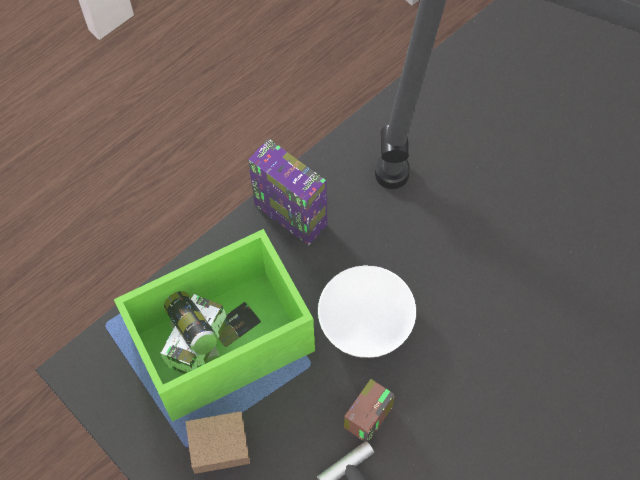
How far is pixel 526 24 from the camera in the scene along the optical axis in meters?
2.516

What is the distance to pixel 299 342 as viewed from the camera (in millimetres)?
2119

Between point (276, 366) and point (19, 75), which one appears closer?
point (276, 366)

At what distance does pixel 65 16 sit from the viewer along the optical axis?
3540 millimetres

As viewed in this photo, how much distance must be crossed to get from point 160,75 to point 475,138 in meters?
1.347

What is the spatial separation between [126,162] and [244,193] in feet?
1.176

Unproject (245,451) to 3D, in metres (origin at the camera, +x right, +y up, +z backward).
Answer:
(-0.134, -0.381, -2.073)

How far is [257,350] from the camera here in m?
2.047

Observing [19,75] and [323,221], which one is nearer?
[323,221]

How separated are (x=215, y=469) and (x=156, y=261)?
117.0 cm

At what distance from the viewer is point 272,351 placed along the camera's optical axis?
6.853ft

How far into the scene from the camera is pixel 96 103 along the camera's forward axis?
3.405 meters

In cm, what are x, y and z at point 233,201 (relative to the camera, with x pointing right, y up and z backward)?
(-24.5, 10.9, -326.0)

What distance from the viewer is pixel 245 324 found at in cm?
222.3

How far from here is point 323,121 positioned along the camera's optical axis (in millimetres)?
3367

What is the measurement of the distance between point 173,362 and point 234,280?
22.0 centimetres

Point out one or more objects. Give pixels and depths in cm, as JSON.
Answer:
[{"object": "can", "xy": [190, 323], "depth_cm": 206.4}, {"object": "card", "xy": [238, 324], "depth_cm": 222.3}]

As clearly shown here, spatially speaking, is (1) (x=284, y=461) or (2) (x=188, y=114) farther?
(2) (x=188, y=114)
